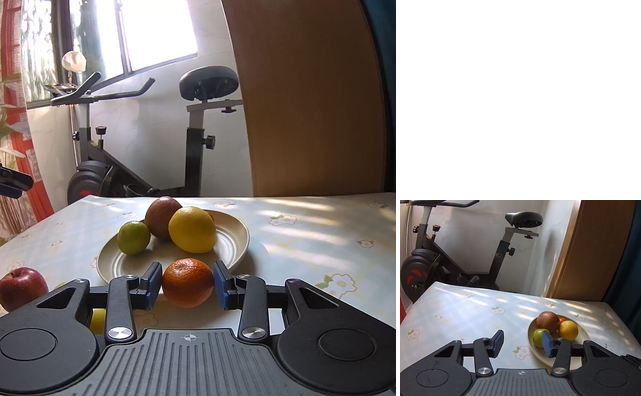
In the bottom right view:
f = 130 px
**Between the flower-printed tabletop at (464, 317) and the spot at pixel (542, 310), what's closest to the camera? Use a full sentence.**
Checking the flower-printed tabletop at (464, 317) against the spot at pixel (542, 310), the one with less depth is the flower-printed tabletop at (464, 317).

**depth of the brownish-red round fruit at (547, 321)
In centimeters, please. Use a full sentence.**
The estimated depth of the brownish-red round fruit at (547, 321) from the camera is 33.0 cm.

**Find how much deeper the exercise bike at (499, 256) is than the cream plate at (584, 336) in this image. In centimeters, please. Use a full sentence.**
The difference in camera distance, the exercise bike at (499, 256) minus the cream plate at (584, 336), is 39.7 cm.

**How far is the yellow lemon at (569, 330) from me, looking through this camera in centimeters? Use a full sentence.**
The range from the camera to the yellow lemon at (569, 330) is 31.8 cm.

**Between the spot at pixel (467, 249) and the spot at pixel (577, 358), which is nearer the lens? Use a full sentence.**
Weighing the spot at pixel (577, 358) against the spot at pixel (467, 249) for camera distance, the nearer is the spot at pixel (577, 358).

**Quick one: the spot at pixel (588, 277) or the spot at pixel (568, 219), which is farther out from the camera? Use a full sentence.**
For the spot at pixel (568, 219) versus the spot at pixel (588, 277), the deeper object is the spot at pixel (588, 277).

**Range to the spot at pixel (566, 206) in centimeters? Use a full sentence.**
Relative to the camera, the spot at pixel (566, 206) sits at a depth of 47.0 cm.

